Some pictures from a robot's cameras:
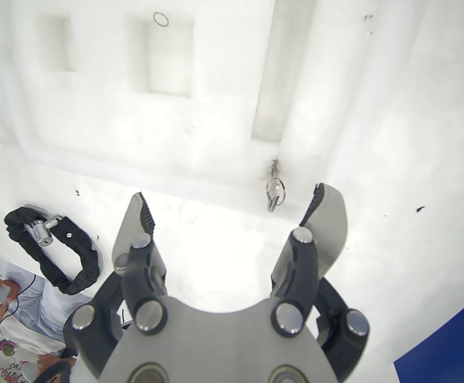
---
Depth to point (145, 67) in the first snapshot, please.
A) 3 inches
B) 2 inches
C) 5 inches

C) 5 inches

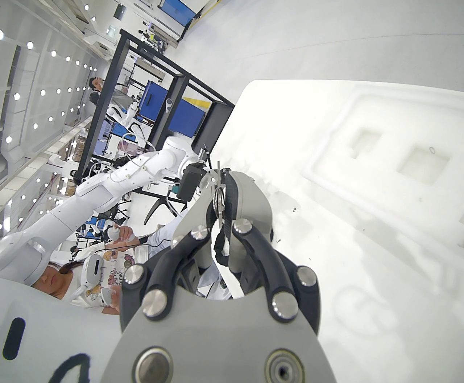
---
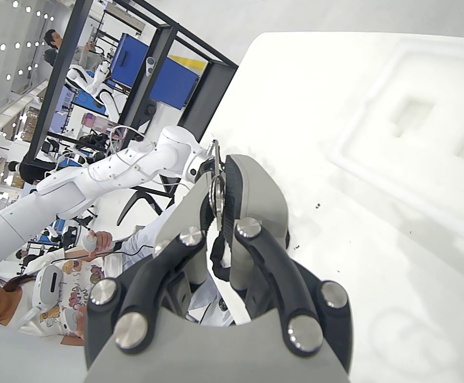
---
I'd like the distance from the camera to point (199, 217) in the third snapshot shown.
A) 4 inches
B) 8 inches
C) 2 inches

A) 4 inches

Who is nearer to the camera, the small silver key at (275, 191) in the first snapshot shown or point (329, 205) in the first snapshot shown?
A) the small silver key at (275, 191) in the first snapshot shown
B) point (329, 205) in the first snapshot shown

B) point (329, 205) in the first snapshot shown

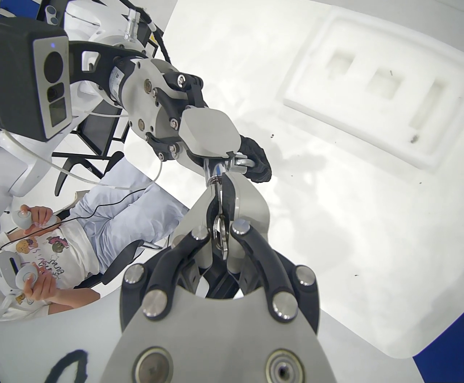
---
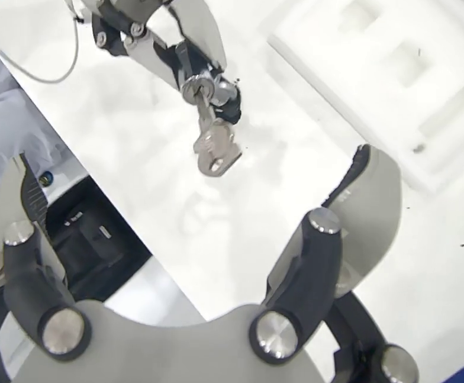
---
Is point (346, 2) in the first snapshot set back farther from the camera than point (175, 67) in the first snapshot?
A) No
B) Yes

A) No

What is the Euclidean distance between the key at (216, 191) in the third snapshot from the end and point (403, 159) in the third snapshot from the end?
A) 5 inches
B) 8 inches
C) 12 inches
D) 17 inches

C) 12 inches

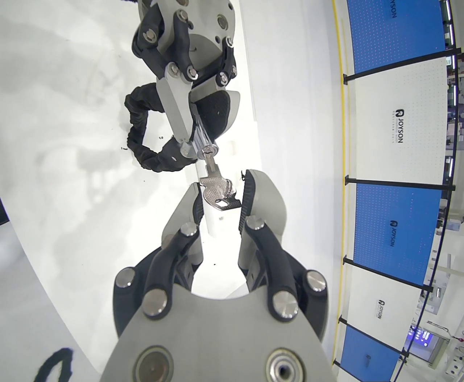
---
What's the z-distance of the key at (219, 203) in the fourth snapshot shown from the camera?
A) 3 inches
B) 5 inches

B) 5 inches

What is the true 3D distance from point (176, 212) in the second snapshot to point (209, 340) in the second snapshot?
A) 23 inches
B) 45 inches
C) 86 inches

B) 45 inches

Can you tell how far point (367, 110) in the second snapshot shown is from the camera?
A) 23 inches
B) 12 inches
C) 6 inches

B) 12 inches

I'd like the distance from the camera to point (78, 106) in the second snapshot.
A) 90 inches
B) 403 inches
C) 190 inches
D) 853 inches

C) 190 inches

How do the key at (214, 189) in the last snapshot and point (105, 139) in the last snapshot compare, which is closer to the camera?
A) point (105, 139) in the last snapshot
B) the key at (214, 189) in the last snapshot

B) the key at (214, 189) in the last snapshot

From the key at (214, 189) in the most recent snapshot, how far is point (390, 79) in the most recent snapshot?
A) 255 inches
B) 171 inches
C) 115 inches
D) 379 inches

C) 115 inches

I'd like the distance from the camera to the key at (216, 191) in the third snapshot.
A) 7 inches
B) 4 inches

B) 4 inches

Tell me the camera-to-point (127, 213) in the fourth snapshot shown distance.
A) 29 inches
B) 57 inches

A) 29 inches

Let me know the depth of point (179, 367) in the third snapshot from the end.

2 inches.

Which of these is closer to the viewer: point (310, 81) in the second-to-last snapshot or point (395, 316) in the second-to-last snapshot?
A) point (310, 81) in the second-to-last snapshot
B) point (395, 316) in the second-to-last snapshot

A) point (310, 81) in the second-to-last snapshot

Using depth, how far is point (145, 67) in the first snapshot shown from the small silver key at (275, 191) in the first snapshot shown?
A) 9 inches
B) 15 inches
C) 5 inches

C) 5 inches

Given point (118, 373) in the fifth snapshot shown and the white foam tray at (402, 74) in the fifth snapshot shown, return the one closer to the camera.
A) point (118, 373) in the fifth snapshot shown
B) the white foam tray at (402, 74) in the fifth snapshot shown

A) point (118, 373) in the fifth snapshot shown

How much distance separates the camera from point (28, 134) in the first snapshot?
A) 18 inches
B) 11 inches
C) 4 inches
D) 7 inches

D) 7 inches

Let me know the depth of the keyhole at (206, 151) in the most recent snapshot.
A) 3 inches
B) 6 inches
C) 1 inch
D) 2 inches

B) 6 inches

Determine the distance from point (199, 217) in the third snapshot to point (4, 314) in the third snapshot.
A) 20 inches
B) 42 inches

B) 42 inches

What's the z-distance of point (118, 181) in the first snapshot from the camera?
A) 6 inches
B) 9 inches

B) 9 inches

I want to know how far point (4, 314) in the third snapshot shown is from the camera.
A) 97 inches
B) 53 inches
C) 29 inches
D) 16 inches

C) 29 inches

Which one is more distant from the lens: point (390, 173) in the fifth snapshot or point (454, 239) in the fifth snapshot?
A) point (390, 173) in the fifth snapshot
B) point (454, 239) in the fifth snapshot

B) point (454, 239) in the fifth snapshot

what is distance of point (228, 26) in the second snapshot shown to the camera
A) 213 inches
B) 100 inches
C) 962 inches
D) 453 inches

B) 100 inches

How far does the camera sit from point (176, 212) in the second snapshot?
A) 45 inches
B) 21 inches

A) 45 inches

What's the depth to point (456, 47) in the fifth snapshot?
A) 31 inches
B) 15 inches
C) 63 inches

B) 15 inches

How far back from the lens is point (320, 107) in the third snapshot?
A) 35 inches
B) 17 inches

B) 17 inches

